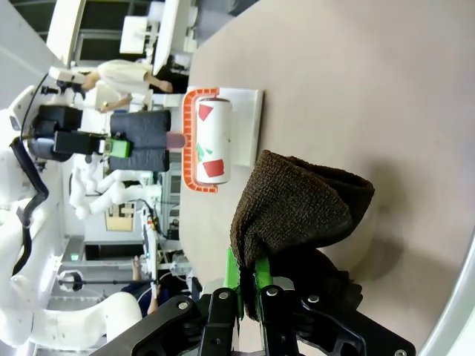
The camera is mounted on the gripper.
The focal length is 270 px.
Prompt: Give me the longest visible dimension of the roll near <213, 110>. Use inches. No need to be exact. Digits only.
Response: 4

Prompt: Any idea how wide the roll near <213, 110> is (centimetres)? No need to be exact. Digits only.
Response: 4

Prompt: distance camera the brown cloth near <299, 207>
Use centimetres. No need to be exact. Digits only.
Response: 12

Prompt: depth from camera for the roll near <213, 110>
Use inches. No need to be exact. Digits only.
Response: 13

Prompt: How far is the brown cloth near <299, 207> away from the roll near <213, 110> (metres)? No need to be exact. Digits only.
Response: 0.23

